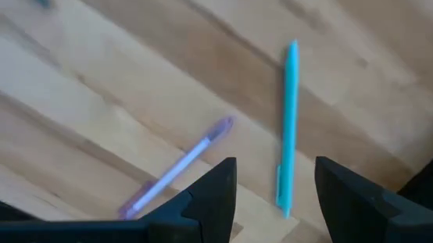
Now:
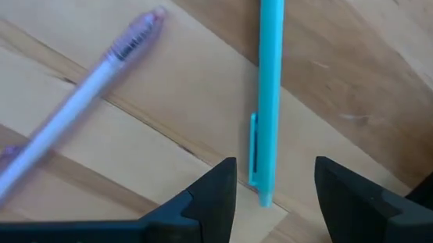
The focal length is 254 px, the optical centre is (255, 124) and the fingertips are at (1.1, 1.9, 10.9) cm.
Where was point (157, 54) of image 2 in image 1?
[229, 137]
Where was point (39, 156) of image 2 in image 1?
[163, 188]
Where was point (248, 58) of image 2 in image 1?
[277, 137]
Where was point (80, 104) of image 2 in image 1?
[188, 161]
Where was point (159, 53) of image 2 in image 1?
[230, 137]
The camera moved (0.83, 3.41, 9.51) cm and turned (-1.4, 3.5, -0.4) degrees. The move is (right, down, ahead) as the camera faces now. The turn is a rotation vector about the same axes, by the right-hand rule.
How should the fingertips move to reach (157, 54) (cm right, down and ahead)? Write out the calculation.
Match in image 1: (229, 137)
Lens distortion: small
With the camera's turn undone = (229, 137) rotated by (1.4, -3.5, 0.4) degrees = (213, 131)
Shift in y = 131 - 54 = 77 px
Pixels from centre = 131 - 124 = 7 px
Depth = (focal length * move down - pixels from centre * move ahead) / shift = (254 * 3.41 - 7 * 9.51) / 77 = (866.14 - 66.57) / 77 = 799.57 / 77 = 10.4 cm
Right of the camera = (x - centre x) * depth / focal length = (157 - 255) * 10.4 / 254 = -4.0 cm
Down from the camera = (y - centre y) * depth / focal length = (54 - 124) * 10.4 / 254 = -2.9 cm
Offset = (right, down, depth) - fingertips = (-4.0, -2.9, 10.4) - (1.1, 1.9, 10.9) = (-5.1, -4.8, -0.5) cm
If I closed now, would that point be between the fingertips? no
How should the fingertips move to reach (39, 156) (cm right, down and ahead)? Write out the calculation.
Match in image 1: (163, 188)
Lens distortion: small
With the camera's turn undone = (163, 188) rotated by (1.4, -3.5, 0.4) degrees = (145, 182)
Shift in x = 145 - 39 = 106 px
Pixels from centre = 145 - 255 = -110 px
Depth = (focal length * move right - pixels from centre * move ahead) / shift = (254 * 0.83 - (-110) * 9.51) / 106 = (210.82 - (-1046.1)) / 106 = 1256.92 / 106 = 11.9 cm
Right of the camera ~ -10.3 cm
Down from the camera ~ 1.5 cm
Offset = (right, down, depth) - fingertips = (-10.3, 1.5, 11.9) - (1.1, 1.9, 10.9) = (-11.4, -0.4, 1.0) cm
If I closed now, would that point be between the fingertips? no
